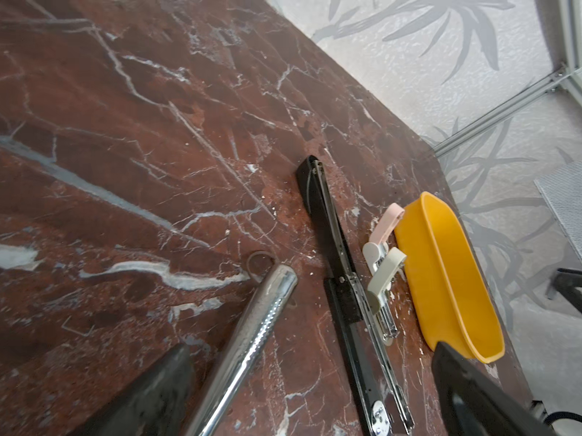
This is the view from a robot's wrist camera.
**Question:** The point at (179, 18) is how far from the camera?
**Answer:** It's 28.9 centimeters away.

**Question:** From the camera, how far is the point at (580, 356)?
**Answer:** Roughly 51.7 centimeters.

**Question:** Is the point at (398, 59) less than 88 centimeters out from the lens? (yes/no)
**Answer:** Yes.

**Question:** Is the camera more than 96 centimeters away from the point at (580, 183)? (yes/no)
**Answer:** No.

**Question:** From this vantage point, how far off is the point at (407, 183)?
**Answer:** Its depth is about 54.7 centimeters.

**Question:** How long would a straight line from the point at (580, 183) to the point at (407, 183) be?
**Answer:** The distance is about 45.4 centimeters.

